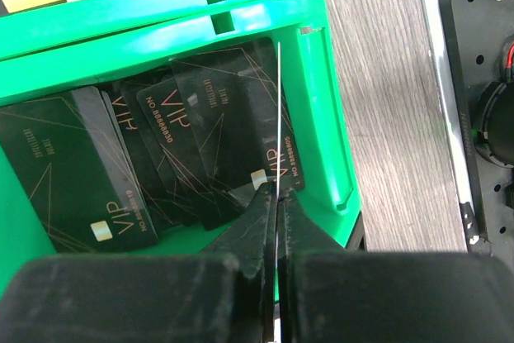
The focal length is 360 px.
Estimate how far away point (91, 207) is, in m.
0.184
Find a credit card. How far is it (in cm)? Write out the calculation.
Location: (53, 129)
Edges: (27, 195), (125, 155)
Size in the image = sqrt((125 - 27)^2 + (195 - 155)^2) = 106 px
Real size: about 5.3 cm
Depth = focal length * real size / size in the image = 360 * 5.3 / 106 = 18.0 cm
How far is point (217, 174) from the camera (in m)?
0.193
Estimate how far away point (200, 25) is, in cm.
11.5
